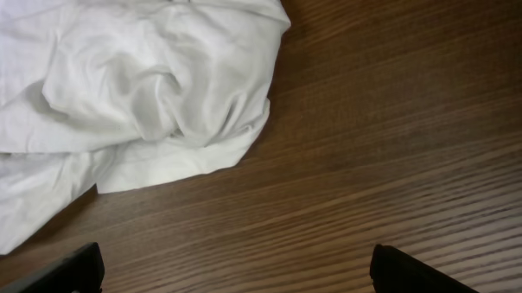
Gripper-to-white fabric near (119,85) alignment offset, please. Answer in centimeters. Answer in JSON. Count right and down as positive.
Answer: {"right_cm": -9.9, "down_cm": -2.9}
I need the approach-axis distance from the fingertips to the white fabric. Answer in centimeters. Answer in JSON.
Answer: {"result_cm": 15.3}
